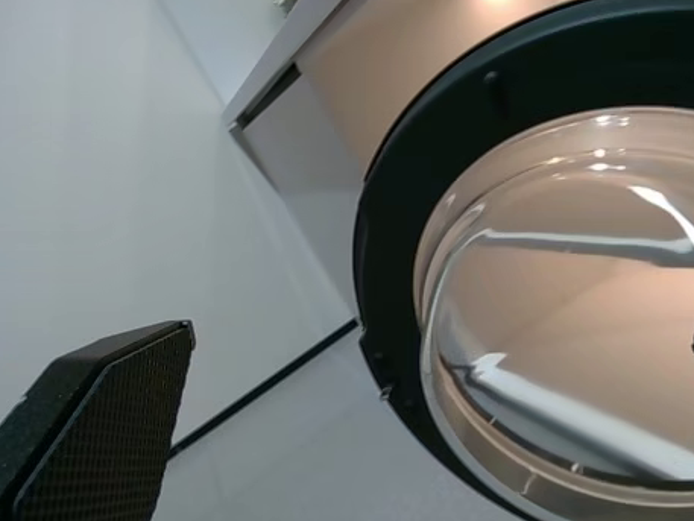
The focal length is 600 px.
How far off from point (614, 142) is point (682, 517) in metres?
0.234

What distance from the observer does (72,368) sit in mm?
82

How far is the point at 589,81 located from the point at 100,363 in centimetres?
30.3

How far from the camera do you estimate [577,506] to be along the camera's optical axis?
38.0cm

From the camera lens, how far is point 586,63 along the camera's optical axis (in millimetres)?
309

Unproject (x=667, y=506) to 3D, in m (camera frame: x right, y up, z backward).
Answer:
(0.202, -0.155, -0.356)

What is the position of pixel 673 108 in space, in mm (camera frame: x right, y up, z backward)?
(168, 78, -298)

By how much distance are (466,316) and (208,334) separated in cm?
141.3

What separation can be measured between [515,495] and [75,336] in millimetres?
1488

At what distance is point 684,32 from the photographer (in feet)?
0.926

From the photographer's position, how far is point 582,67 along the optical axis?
31.1 cm

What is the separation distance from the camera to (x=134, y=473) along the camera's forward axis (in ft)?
0.277

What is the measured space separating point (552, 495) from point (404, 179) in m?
0.236

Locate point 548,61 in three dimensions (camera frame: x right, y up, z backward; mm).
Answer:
(109, 108, -319)

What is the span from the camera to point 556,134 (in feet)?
1.083

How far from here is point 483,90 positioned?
34.5 cm

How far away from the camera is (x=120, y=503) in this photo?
81 millimetres

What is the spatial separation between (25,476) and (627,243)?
33.0 centimetres
